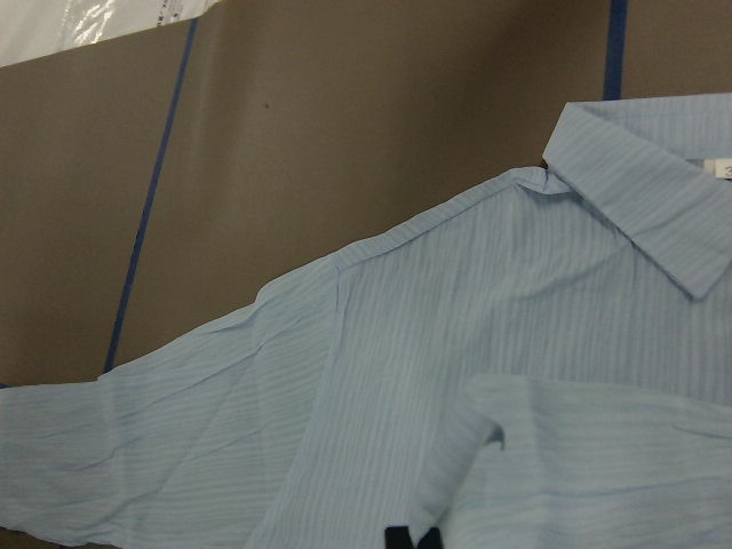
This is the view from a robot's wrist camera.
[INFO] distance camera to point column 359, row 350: 35.9 cm.
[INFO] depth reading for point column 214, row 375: 41.0 cm.
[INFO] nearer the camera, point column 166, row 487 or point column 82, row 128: Point column 166, row 487.
